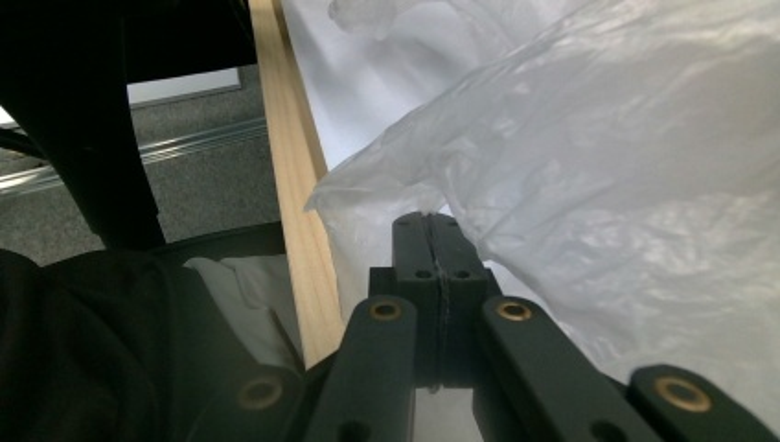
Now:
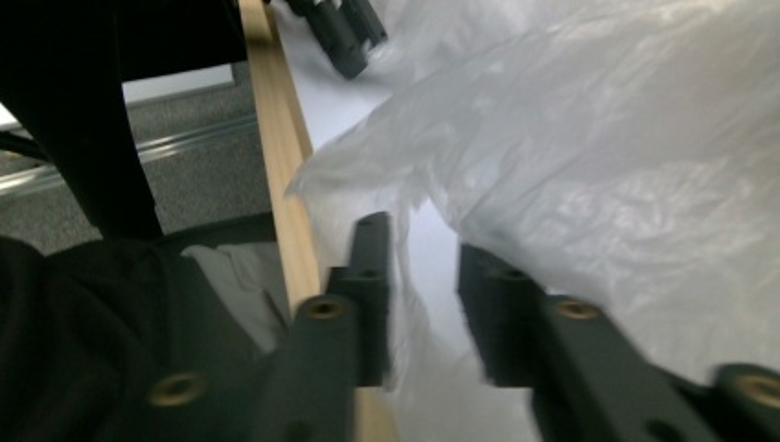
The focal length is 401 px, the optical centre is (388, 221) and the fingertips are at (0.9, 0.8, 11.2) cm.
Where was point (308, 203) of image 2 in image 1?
[326, 219]
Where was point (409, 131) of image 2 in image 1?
[428, 145]
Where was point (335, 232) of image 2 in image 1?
[356, 246]
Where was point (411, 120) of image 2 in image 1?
[430, 135]
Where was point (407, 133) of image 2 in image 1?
[426, 147]
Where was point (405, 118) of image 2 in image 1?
[424, 133]
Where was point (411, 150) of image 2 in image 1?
[431, 162]
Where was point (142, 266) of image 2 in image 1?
[144, 280]
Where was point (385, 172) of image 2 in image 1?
[405, 185]
